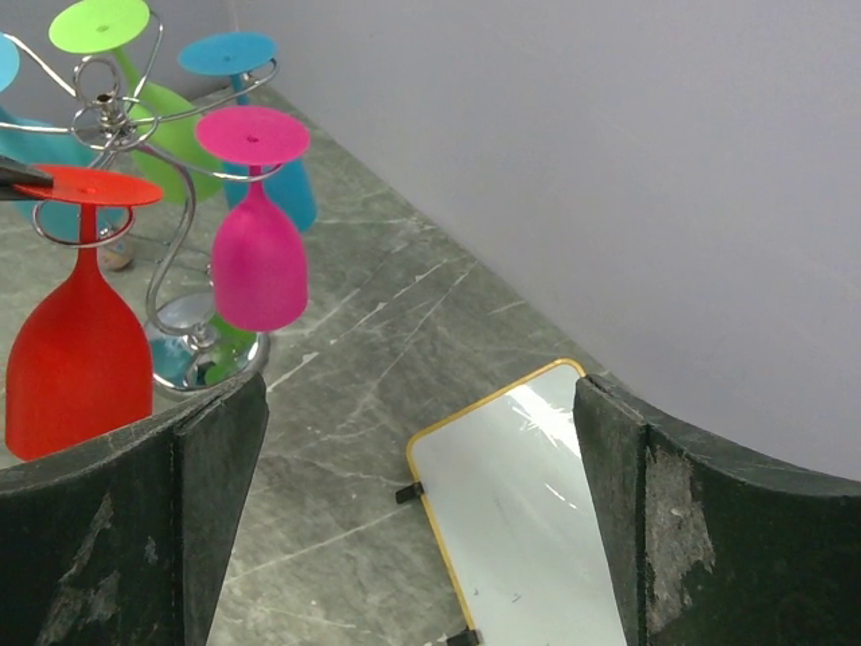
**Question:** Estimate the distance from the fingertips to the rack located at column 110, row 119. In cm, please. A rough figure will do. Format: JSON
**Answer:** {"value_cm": 35}

